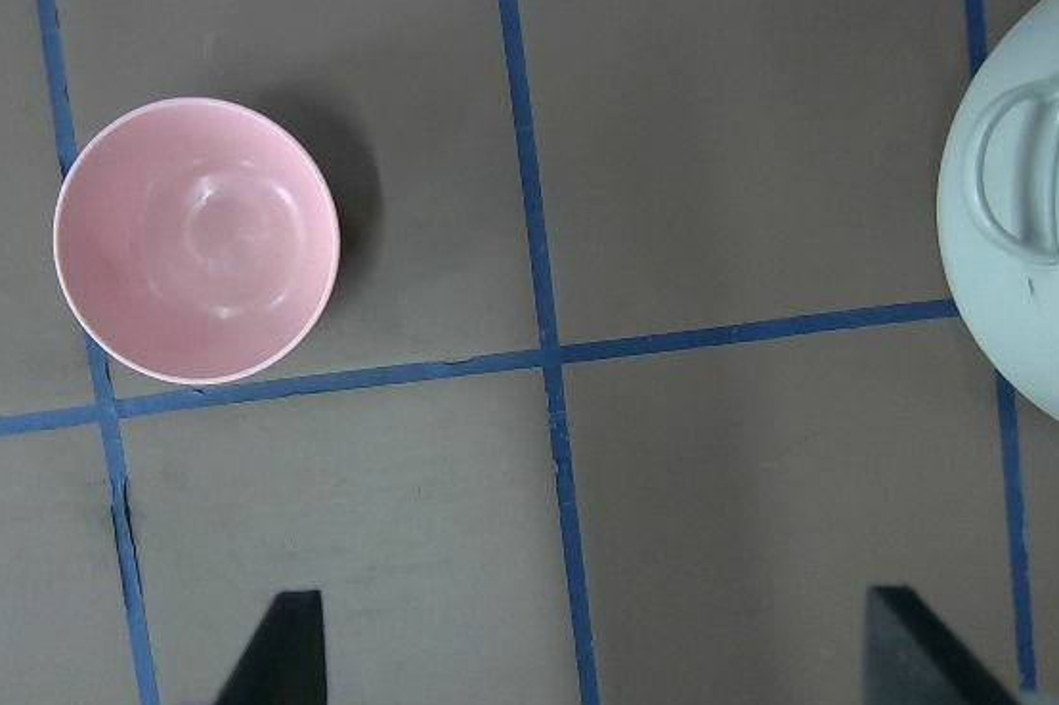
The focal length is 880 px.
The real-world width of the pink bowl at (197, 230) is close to 133 millimetres.
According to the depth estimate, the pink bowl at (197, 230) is 462 millimetres from the camera.
